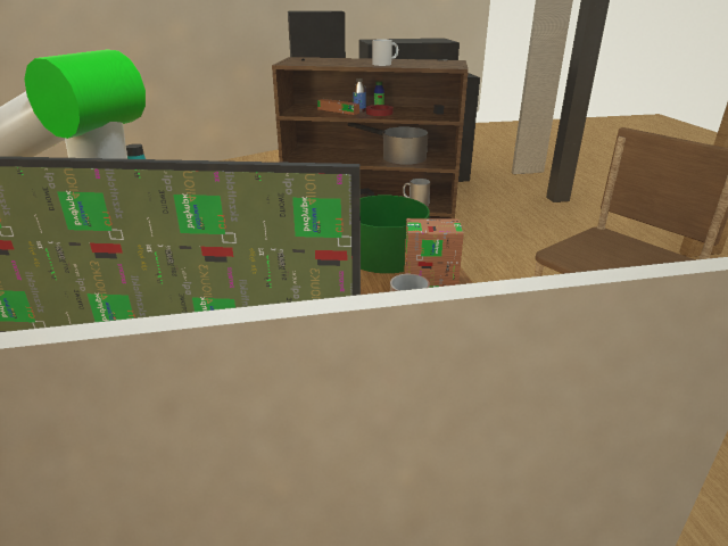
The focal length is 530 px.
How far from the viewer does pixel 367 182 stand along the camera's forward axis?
2.59 m

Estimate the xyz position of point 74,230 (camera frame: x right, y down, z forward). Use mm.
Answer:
(-325, -48, 596)

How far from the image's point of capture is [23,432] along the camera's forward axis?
1.240ft

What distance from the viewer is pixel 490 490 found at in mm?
517

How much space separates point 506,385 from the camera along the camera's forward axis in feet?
1.48

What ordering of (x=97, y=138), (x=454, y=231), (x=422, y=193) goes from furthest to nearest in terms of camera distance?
(x=422, y=193)
(x=454, y=231)
(x=97, y=138)

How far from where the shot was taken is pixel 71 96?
64.8cm

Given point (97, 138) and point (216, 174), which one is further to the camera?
point (97, 138)

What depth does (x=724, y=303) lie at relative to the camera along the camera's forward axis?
45.7 cm

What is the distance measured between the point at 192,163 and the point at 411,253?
0.53 metres

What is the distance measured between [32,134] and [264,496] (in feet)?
1.92

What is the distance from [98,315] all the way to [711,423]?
0.69 metres

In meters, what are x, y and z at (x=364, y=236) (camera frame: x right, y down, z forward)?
(0.001, -0.082, 1.171)

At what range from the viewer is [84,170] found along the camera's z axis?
1.837ft

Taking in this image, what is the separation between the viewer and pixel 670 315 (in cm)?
45.2

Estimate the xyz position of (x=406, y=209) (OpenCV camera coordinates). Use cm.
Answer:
(10.6, -15.7, 131.7)

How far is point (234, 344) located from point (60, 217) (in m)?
0.34

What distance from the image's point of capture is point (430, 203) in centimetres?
244.7

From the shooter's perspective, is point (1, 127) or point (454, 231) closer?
point (1, 127)

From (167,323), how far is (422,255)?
68.7cm

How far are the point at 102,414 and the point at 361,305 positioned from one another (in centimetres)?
20.3

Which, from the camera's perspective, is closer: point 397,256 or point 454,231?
point 454,231

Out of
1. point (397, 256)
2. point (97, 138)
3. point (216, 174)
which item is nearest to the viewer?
point (216, 174)
